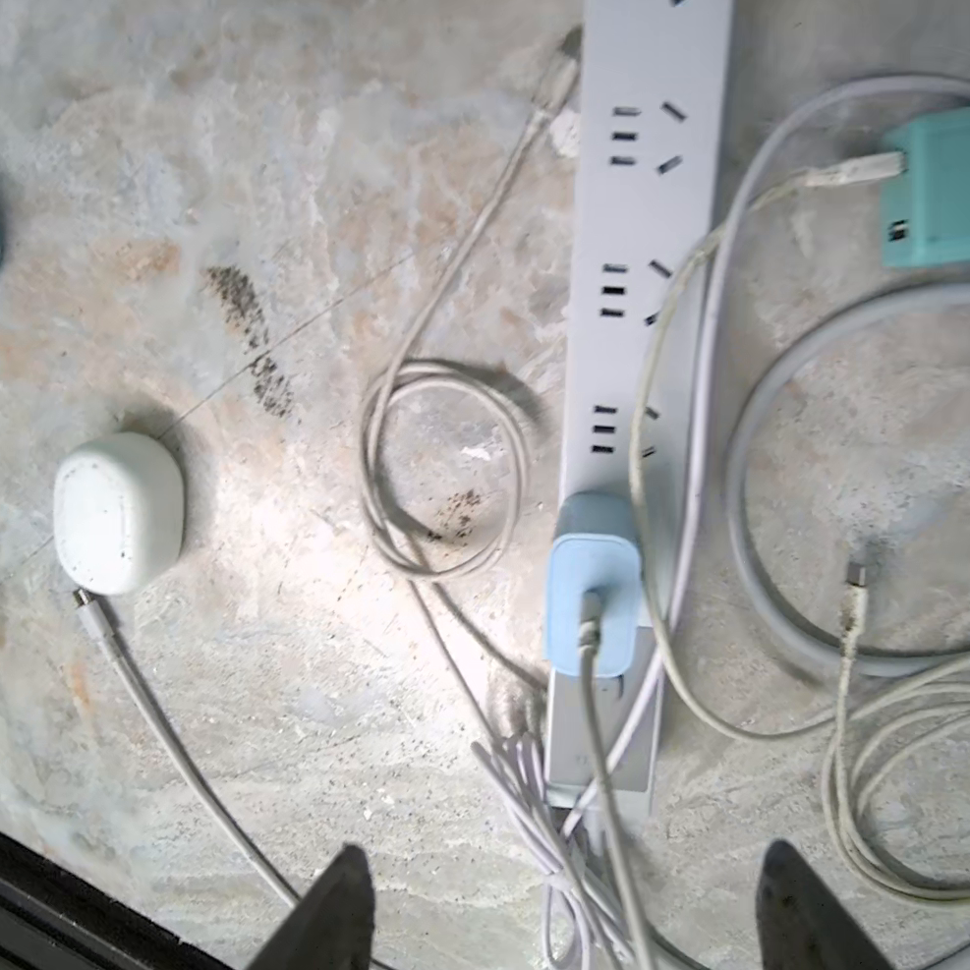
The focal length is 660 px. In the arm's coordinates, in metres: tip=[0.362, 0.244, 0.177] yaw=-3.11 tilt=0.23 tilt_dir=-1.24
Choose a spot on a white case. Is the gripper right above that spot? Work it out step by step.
White case: at (118, 511)
Where the gripper would land: (579, 595)
Gap right in the image ≈ -0.177 m
Gap up in the image ≈ 0.008 m
Image right, in the arm's axes = (cos(yaw), sin(yaw)) = (cos(-3.11), sin(-3.11)) = (-1.000, -0.032)
Image up, in the arm's axes = (-sin(yaw), cos(yaw)) = (0.032, -1.000)
Move = gap right × image right + gap up × image up = -0.177 × (-1.000, -0.032) + 0.008 × (0.032, -1.000) = (0.177, -0.002) m
New position = tip + move = (0.362, 0.244) + (0.177, -0.002) = (0.539, 0.242) m
Distance to move = √(0.177² + (-0.002)²) = 0.177 m
Lined up (within 0.02 m)? 0.177 ≥ 0.02, so no
